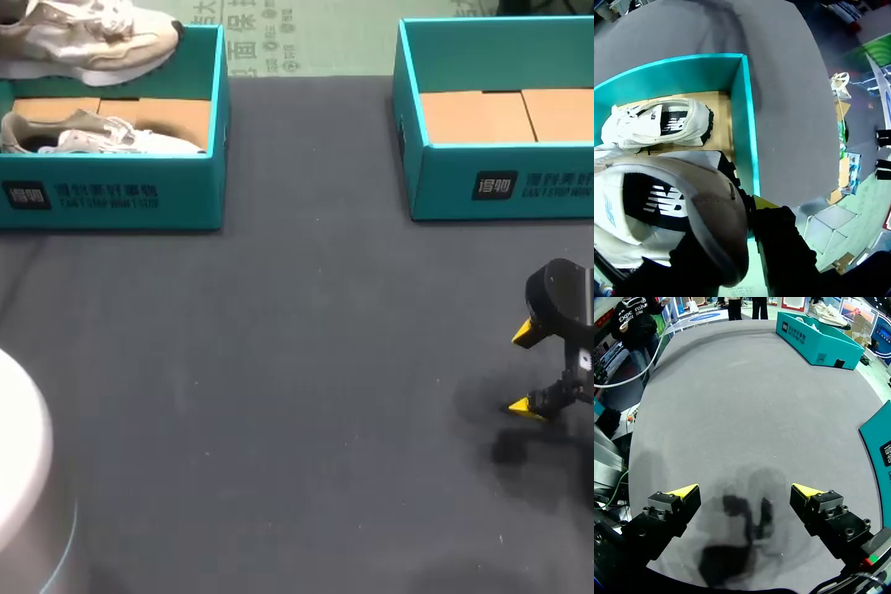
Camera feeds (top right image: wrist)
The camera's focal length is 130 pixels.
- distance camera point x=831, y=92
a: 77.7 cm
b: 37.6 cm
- b
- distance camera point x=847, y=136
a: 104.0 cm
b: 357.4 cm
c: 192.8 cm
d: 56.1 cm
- a
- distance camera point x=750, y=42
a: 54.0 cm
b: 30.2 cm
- b
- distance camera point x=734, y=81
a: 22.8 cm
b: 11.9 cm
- a
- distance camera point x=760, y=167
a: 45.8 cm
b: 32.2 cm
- b
